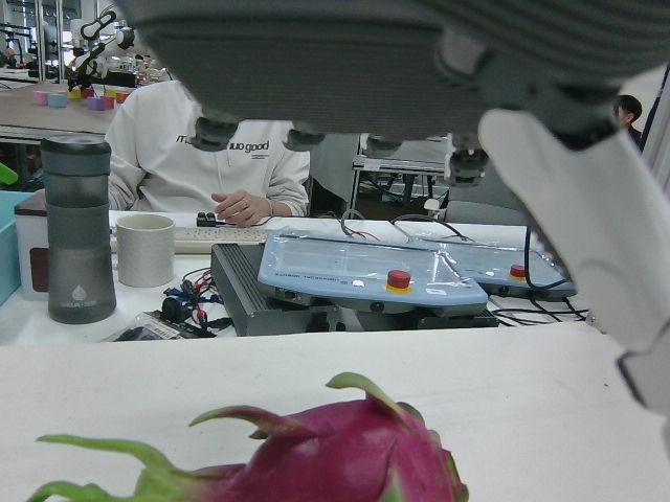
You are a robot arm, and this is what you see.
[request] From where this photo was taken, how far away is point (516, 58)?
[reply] 7.4 centimetres.
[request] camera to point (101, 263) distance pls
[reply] 61.8 centimetres.
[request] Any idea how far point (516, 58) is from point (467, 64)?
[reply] 1.1 centimetres.
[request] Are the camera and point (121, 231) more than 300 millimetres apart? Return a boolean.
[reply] True
